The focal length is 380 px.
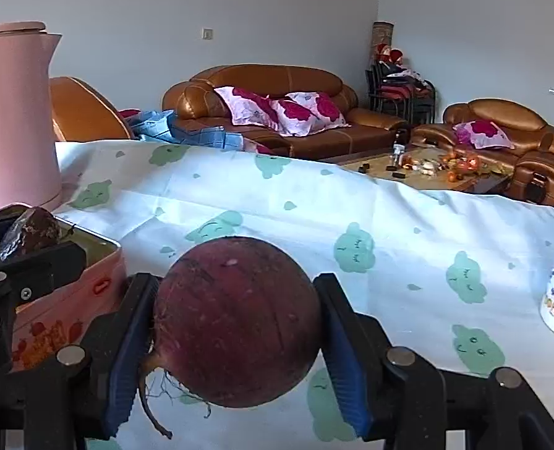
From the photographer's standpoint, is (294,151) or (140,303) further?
(294,151)

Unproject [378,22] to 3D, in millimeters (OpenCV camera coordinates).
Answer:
(1340, -2484, 4166)

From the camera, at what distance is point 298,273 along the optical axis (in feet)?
0.34

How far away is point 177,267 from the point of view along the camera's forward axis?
102 mm

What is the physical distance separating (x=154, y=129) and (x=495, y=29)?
383.4cm

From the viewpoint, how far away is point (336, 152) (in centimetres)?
269.3

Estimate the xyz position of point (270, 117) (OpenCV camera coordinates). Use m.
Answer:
(-0.038, -0.738, 2.538)

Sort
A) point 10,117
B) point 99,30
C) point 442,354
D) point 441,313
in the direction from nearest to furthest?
1. point 442,354
2. point 441,313
3. point 10,117
4. point 99,30

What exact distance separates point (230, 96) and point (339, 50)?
1947 mm

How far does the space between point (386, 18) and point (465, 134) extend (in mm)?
2045

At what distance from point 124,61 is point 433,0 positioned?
352.0cm

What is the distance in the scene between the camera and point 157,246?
1.174ft

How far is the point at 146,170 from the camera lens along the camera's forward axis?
1.479ft

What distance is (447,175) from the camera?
6.018 ft

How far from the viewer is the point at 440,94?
3900 mm

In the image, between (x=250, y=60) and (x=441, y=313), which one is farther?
(x=250, y=60)

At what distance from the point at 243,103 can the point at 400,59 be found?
8.500 feet

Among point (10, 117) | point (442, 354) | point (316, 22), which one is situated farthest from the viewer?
point (316, 22)

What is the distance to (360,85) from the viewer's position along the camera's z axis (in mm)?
4230

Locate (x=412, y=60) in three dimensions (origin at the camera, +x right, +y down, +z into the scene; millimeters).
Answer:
(1669, -1899, 4016)

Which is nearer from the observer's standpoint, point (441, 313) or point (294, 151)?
point (441, 313)

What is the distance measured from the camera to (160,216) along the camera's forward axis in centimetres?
41.6

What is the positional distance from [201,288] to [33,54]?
0.39m
